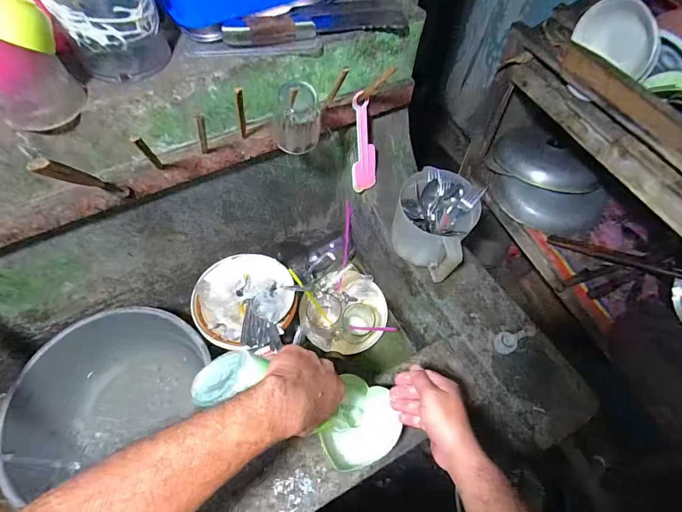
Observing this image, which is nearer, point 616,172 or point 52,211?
point 52,211

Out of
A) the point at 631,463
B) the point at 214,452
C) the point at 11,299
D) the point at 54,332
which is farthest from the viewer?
the point at 631,463

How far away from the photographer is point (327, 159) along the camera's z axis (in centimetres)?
76.7

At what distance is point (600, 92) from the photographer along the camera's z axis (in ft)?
2.554

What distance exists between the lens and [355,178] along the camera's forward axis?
716mm

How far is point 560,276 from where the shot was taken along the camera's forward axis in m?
1.079

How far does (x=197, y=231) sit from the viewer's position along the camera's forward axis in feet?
2.424

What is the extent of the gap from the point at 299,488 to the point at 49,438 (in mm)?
579

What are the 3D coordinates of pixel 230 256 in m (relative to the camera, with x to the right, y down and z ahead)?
(-0.257, 0.001, 0.837)

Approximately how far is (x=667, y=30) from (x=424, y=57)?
1541mm

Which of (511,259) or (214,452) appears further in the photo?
(511,259)

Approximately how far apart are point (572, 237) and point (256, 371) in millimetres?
1126

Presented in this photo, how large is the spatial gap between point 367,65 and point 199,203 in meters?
0.388

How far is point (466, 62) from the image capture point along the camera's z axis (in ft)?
6.434

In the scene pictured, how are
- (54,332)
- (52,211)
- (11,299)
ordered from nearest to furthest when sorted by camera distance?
(52,211), (11,299), (54,332)

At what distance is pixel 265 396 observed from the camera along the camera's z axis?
0.333 metres

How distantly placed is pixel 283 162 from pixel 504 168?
2.533ft

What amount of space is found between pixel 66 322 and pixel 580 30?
126.8cm

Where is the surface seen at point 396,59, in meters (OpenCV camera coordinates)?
(0.097, -0.343, 0.630)

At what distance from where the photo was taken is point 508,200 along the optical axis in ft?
3.752

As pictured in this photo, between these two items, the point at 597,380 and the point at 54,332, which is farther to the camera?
the point at 597,380

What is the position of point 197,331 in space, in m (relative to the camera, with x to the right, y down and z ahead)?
(-0.302, 0.157, 0.757)

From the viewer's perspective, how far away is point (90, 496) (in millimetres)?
243
